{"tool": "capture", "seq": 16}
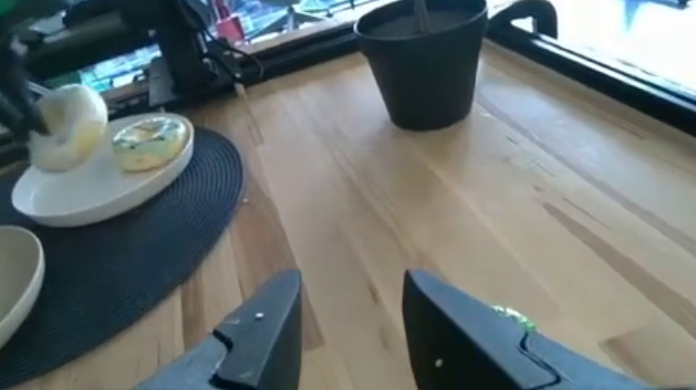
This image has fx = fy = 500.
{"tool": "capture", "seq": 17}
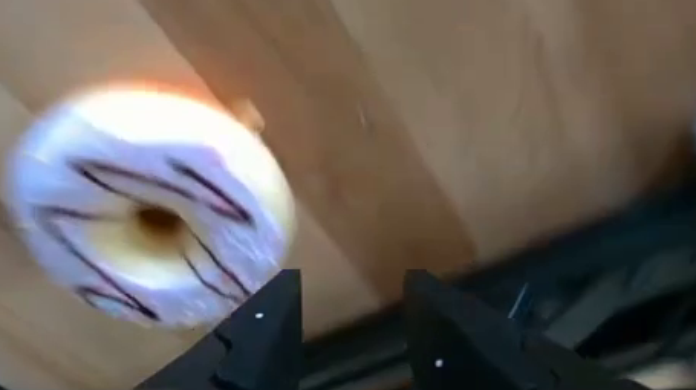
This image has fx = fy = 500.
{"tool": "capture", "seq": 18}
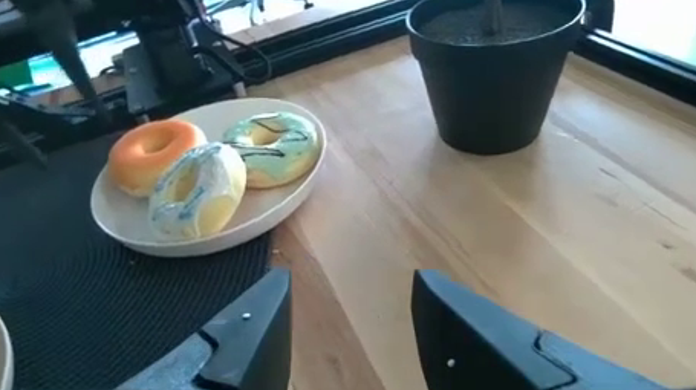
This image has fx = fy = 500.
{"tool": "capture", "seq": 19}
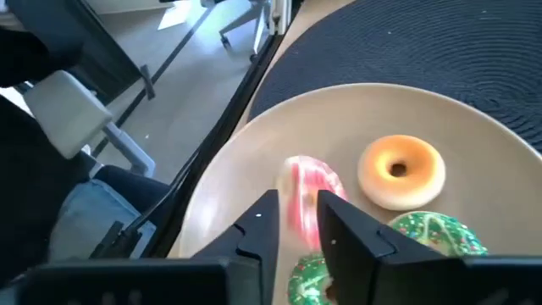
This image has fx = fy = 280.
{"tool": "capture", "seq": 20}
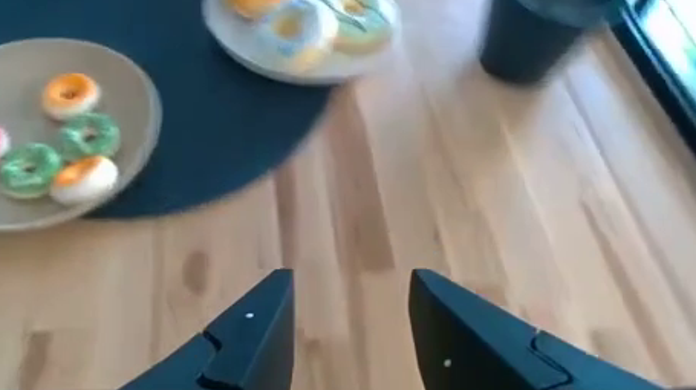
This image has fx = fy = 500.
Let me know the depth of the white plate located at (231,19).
0.495 m

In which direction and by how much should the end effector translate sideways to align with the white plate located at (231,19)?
0.091 m left

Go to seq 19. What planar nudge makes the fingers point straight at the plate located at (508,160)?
0.107 m right, 0.004 m up

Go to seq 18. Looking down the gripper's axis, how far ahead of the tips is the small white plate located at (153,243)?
0.211 m

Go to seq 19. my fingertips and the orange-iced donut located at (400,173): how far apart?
0.077 m

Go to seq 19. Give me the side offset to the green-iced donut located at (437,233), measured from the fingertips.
0.066 m right

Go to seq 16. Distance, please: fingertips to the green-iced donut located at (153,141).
0.444 m

